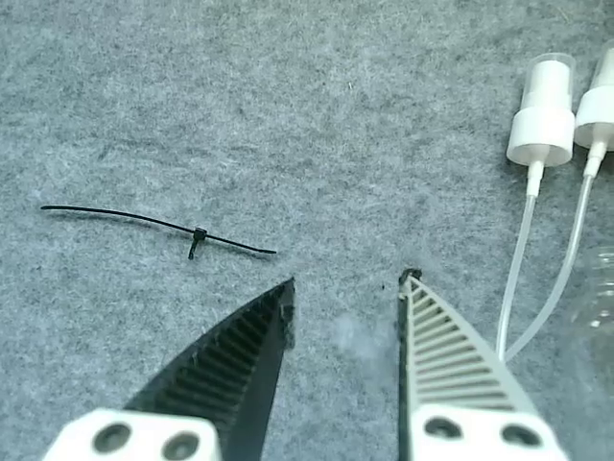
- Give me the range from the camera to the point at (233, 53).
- It's 203mm away.
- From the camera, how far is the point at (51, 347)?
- The point at (51, 347) sits about 193mm away.
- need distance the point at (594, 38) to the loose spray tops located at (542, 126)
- Approximately 60mm.
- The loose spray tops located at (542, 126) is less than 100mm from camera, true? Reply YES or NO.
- NO
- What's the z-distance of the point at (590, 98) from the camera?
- The camera is 170mm from the point at (590, 98).
